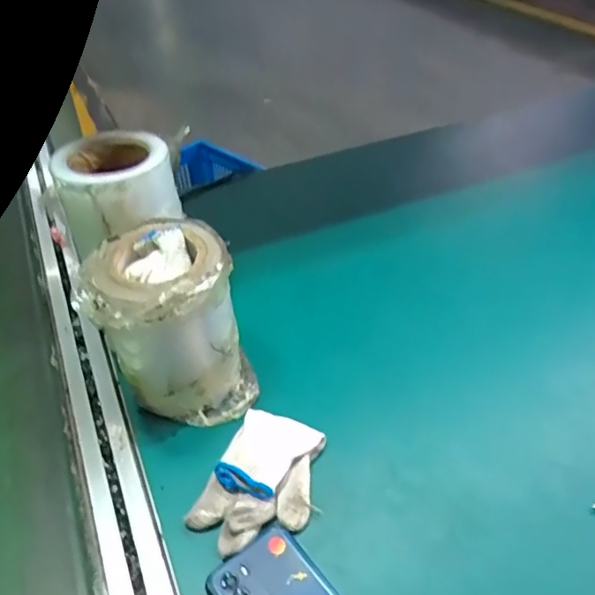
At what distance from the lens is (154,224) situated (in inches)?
21.14

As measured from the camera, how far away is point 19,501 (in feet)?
1.476

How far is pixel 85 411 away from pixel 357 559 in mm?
274

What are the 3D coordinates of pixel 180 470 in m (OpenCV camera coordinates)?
(-0.108, 0.160, 0.517)

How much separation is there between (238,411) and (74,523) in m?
0.175

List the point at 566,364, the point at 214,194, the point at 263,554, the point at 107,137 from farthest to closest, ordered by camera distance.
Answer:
1. the point at 566,364
2. the point at 214,194
3. the point at 107,137
4. the point at 263,554

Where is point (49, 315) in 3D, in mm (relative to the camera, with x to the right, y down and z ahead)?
(-270, 20, 612)

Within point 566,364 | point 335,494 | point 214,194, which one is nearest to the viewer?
point 335,494

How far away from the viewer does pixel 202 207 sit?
3.083ft

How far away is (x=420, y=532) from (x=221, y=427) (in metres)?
0.205

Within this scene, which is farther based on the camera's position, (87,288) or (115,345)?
(115,345)

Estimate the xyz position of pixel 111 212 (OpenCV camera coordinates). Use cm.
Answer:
(-17.4, -8.0, 52.7)

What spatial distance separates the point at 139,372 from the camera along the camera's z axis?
533 millimetres

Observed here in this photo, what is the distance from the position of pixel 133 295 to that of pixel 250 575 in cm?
23.9

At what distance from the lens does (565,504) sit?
0.490m

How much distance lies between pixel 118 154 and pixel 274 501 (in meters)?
0.378

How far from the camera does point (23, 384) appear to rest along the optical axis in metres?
0.542

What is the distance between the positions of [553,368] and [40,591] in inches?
39.81

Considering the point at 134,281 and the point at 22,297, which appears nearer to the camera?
the point at 134,281

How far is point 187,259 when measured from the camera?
51.6 cm

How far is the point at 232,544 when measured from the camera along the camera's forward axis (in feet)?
1.472

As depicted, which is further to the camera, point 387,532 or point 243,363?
point 243,363

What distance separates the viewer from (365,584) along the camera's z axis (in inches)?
17.37
